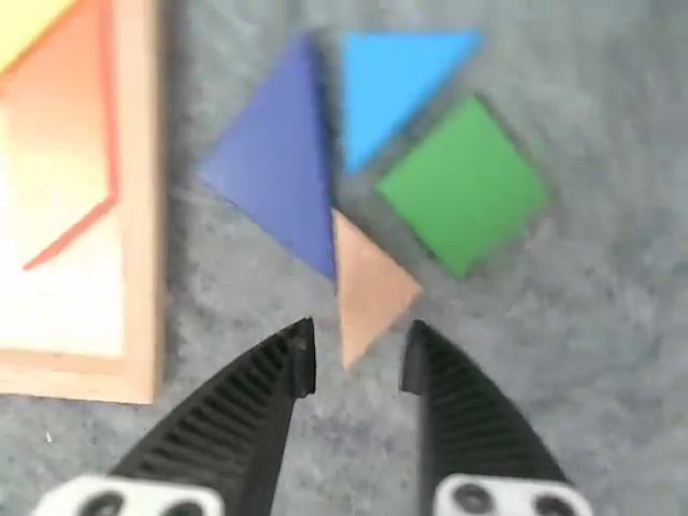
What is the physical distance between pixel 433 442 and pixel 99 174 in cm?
10.4

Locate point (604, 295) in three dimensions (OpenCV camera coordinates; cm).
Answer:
(8.2, 1.3, 15.2)

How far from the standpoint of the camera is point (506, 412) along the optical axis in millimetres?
94

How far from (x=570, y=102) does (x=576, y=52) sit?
0.51 inches

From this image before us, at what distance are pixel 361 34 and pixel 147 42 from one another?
2.05 inches

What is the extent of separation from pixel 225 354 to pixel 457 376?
0.259 feet

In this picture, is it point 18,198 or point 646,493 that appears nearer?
point 18,198

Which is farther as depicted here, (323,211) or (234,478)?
(323,211)

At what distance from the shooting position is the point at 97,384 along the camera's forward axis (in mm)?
145

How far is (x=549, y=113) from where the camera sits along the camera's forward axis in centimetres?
13.6

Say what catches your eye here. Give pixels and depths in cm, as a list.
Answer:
- tan triangle (368, 288): 14.0 cm
- purple triangle (282, 173): 13.1 cm

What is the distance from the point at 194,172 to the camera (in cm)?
13.8

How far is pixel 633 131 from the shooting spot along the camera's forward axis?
5.44 inches

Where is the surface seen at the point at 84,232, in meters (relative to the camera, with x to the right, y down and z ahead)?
(-0.072, -0.006, 0.138)

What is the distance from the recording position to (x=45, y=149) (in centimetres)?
12.8

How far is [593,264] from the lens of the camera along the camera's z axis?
0.149m

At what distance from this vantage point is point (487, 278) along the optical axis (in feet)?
0.491

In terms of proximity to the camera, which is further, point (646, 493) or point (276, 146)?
point (646, 493)
